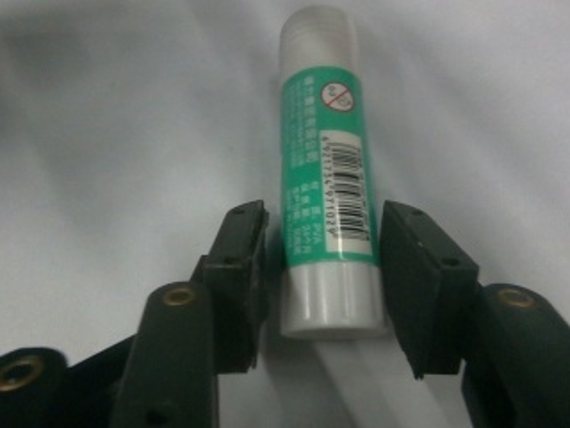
Depth to the surface at (357, 368), please. (in inches) Tell me briefly.
It's 4.0 in away.
Depth reading at the surface at (16, 173) in inches? Tell me briefly.
I'd say 4.8 in.
Tell me by how much the surface at (494, 218) is farther from the camera than the surface at (464, 284). (in inches) Tell me briefly.
The surface at (494, 218) is 2.0 in farther back.
Order the green glue stick at (328, 179) and the surface at (145, 118) by distance to the camera: which is closest? Tell me briefly.
The green glue stick at (328, 179), I think.
Taking depth into account, what's the distance between the green glue stick at (328, 179) and the surface at (464, 284) in inches? Tell me briefly.
1.3 in
If I'm looking through this camera, how far away is the surface at (382, 77) in inches? Tell me briefly.
It's about 5.6 in away.
13 in: is the surface at (193, 84) farther than that from the camera? (Y/N)
N
